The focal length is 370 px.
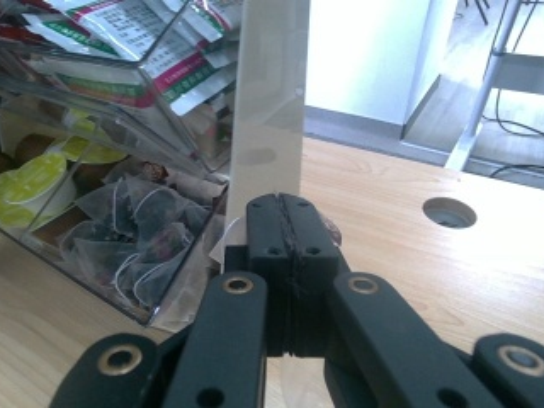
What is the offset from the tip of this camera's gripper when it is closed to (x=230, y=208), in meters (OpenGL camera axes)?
(-0.025, 0.004, -0.104)

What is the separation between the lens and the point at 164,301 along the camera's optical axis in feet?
0.640

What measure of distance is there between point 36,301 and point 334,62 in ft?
5.646

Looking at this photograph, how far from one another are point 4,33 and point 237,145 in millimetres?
145

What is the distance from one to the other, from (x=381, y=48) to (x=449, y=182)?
4.680 ft

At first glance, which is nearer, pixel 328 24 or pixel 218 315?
pixel 218 315

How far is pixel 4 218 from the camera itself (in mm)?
265

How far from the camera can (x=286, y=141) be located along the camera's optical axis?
0.255 meters

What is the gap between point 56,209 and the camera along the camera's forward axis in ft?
0.849

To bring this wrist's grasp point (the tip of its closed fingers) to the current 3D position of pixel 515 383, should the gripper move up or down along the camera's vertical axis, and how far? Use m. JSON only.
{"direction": "down", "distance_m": 0.018}

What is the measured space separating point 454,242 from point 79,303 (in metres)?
0.335

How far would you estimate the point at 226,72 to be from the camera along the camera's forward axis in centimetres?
19.1

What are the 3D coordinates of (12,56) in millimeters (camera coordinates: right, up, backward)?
(-143, 81, -192)

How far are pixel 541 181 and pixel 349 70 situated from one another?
92.5 centimetres

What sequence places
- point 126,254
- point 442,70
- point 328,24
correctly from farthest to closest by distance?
point 442,70 > point 328,24 > point 126,254

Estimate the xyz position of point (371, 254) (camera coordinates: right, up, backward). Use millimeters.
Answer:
(89, -45, -339)

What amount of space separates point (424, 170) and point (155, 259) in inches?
13.29

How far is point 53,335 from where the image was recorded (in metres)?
0.269

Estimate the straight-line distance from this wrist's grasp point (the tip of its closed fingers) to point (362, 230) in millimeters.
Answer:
268

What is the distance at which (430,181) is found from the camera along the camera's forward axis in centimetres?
43.0

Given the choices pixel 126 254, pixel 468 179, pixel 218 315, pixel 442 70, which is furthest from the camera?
pixel 442 70

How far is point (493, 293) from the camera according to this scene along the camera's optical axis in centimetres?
30.5

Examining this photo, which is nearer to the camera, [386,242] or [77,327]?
[77,327]

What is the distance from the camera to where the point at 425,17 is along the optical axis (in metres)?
1.547

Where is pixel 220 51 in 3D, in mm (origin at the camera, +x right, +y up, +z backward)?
(-26, 76, -183)

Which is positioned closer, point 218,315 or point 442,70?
point 218,315

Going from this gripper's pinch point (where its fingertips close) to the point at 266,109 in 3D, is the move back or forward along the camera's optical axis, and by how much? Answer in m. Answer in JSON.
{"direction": "forward", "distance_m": 0.105}
